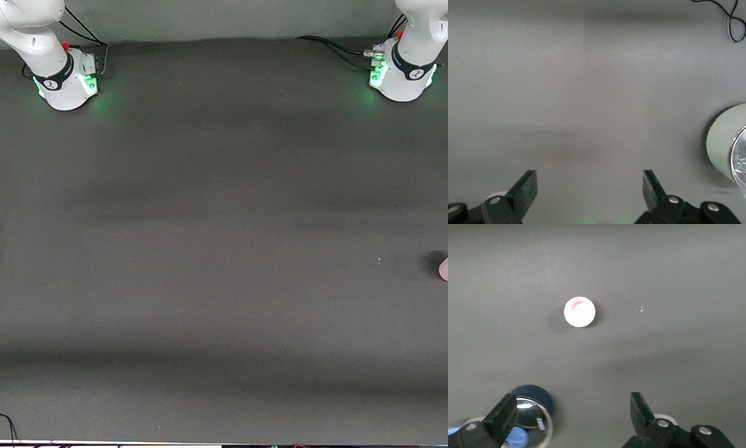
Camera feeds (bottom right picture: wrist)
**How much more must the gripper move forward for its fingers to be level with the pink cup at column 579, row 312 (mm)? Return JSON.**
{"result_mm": 373}

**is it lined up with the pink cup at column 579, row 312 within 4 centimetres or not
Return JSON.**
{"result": false}

